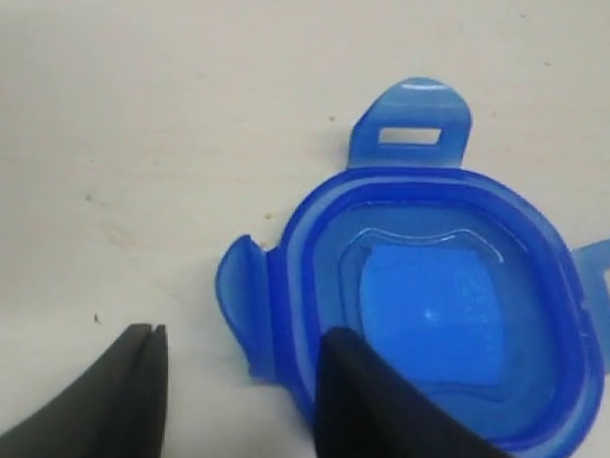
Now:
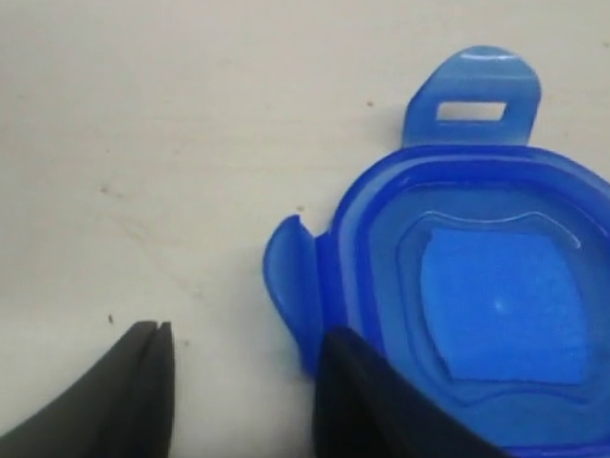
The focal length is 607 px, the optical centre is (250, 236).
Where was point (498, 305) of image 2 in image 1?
[428, 314]
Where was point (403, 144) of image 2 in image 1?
[349, 165]
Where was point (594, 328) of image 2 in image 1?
[511, 335]
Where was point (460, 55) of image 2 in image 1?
[401, 85]
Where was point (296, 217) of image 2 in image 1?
[248, 236]
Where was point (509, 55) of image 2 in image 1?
[443, 85]
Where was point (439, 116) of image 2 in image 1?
[381, 140]
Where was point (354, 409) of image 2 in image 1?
on the gripper
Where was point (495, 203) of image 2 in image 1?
[429, 221]
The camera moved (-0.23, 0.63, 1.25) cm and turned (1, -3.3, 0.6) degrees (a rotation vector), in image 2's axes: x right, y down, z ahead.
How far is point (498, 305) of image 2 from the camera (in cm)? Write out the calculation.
Match in image 1: (428, 314)
Lens distortion: small
With the camera's turn undone = (428, 314) rotated by (-1, 3.3, -0.6) degrees = (468, 324)
Disparity in x = 468 - 498 = -30 px
Pixels from centre = 468 - 250 = 218 px
Depth = (focal length · move right - pixels from centre · move ahead) / disparity = (607 · (-0.23) - 218 · 1.25) / (-30) = (-139.61 - 272.5) / (-30) = -412.11 / (-30) = 13.7 cm
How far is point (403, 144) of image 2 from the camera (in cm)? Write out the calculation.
Match in image 1: (349, 165)
Lens distortion: small
With the camera's turn undone = (349, 165) rotated by (-1, 3.3, -0.6) degrees = (384, 174)
Disparity in y = 174 - 144 = 30 px
Pixels from centre = 174 - 236 = -62 px
Depth = (focal length · move down - pixels from centre · move ahead) / disparity = (607 · 0.63 - (-62) · 1.25) / 30 = (382.41 - (-77.5)) / 30 = 459.91 / 30 = 15.3 cm
